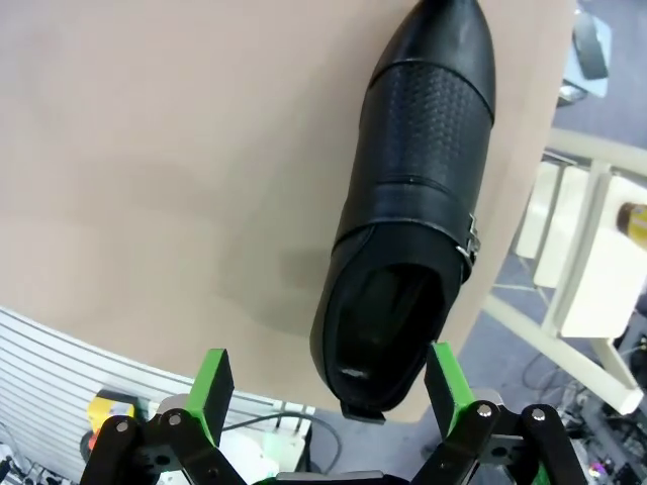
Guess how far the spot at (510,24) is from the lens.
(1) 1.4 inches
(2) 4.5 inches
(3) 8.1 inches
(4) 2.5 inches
(3) 8.1 inches
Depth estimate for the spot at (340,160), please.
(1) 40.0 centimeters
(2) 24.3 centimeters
(2) 24.3 centimeters
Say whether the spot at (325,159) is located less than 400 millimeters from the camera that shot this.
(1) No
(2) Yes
(2) Yes
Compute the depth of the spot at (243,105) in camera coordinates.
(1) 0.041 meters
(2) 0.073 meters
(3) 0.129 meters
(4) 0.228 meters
(4) 0.228 meters
